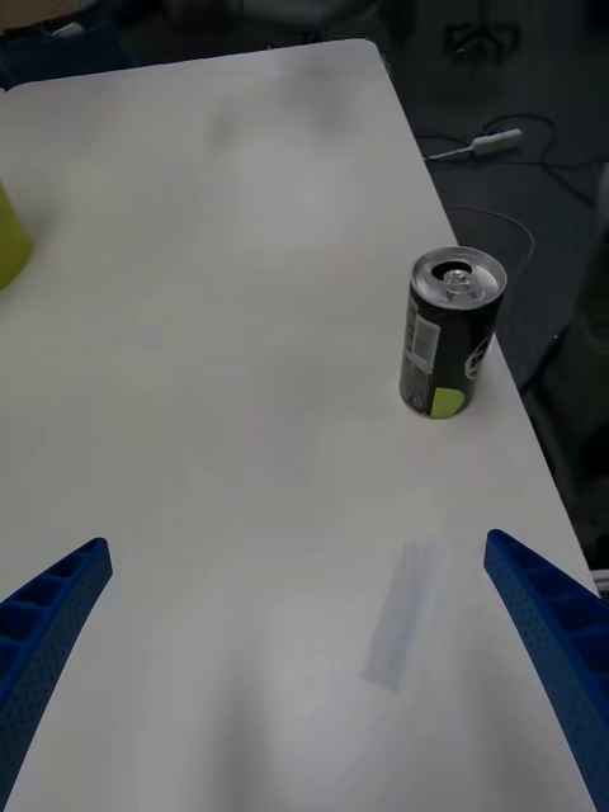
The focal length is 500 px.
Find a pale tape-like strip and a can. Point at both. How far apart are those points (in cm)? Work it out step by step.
Pale tape-like strip: pixel (406, 609), depth ~ 27.4 cm
Can: pixel (451, 338), depth ~ 28.1 cm
Gap in the image plane ~ 15.3 cm
Depth gap = 28.1 - 27.4 = 0.7 cm
Distance = sqrt(gap in the image plane**2 + depth gap**2) = sqrt(15.3**2 + 0.7**2) = 15.3 cm
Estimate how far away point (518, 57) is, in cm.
258.9
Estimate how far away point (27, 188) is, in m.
0.604
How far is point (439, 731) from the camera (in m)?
0.238
